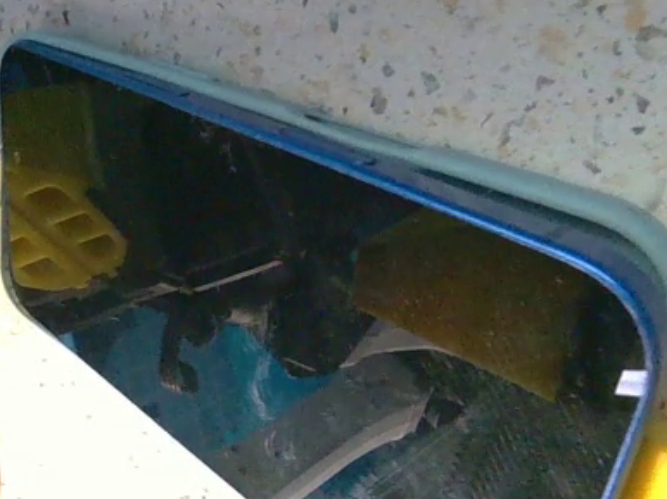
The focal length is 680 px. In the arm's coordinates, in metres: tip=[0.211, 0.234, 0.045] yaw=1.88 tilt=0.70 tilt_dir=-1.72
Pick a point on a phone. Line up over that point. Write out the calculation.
Phone: at (410, 342)
Going straight down, the gripper lands at: (386, 386)
Offset right in the image ~ 0.004 m
Offset up in the image ~ 0.009 m
Image right, in the arm's axes = (cos(yaw), sin(yaw)) = (cos(1.88), sin(1.88)) = (-0.304, 0.953)
Image up, in the arm's axes = (-sin(yaw), cos(yaw)) = (-0.953, -0.304)
Move = offset right * image right + offset up * image up = 0.004 * (-0.304, 0.953) + 0.009 * (-0.953, -0.304) = (-0.010, 0.001) m
New position = tip + move = (0.211, 0.234) + (-0.010, 0.001) = (0.201, 0.235) m
Distance to move = sqrt((-0.010)**2 + 0.001**2) = 0.010 m
Lined up before the move (within 0.02 m)? 0.010 < 0.02, so yes
